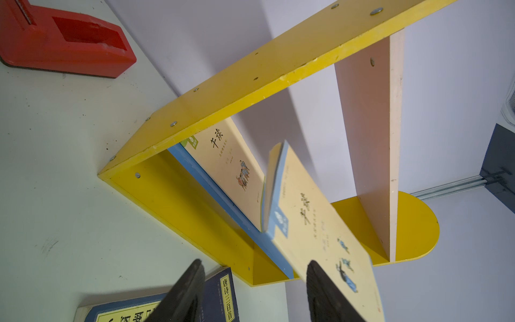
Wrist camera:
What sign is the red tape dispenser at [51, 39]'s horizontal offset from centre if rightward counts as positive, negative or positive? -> negative
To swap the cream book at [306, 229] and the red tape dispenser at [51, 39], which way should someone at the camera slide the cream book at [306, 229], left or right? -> left
